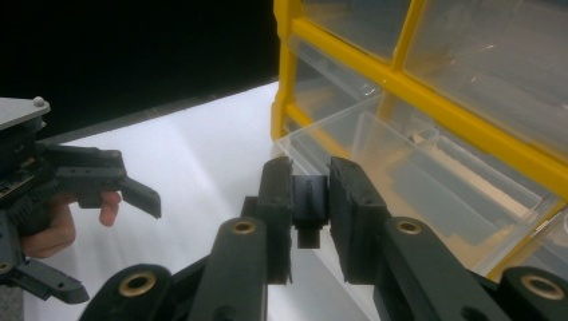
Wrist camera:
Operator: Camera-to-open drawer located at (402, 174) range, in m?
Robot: 0.205
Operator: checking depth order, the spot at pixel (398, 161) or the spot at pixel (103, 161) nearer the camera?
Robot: spot at pixel (398, 161)
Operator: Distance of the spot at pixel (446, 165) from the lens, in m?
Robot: 0.187
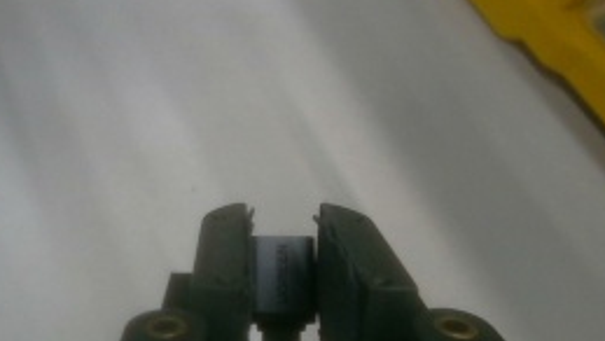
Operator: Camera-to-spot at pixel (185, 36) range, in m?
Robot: 0.224
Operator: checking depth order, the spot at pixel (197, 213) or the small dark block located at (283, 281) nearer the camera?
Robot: small dark block located at (283, 281)
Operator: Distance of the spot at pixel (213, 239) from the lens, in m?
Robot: 0.085
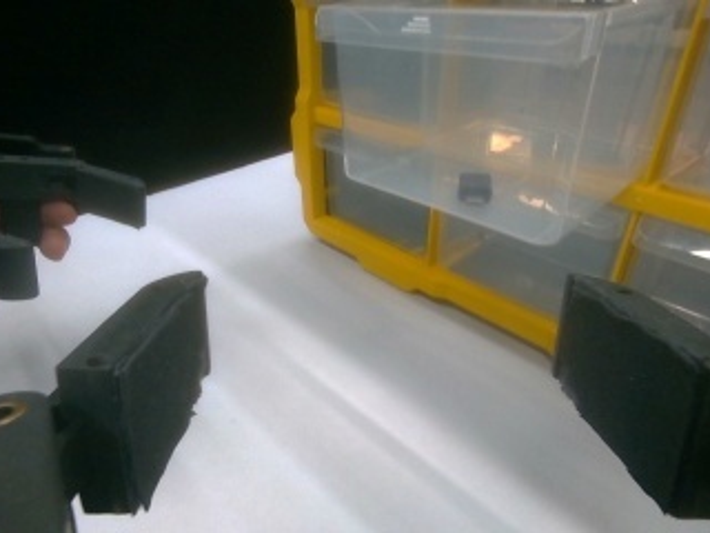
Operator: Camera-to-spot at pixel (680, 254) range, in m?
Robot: 0.223
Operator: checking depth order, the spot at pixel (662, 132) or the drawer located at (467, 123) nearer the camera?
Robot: drawer located at (467, 123)
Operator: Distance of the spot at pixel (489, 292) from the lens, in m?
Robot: 0.325
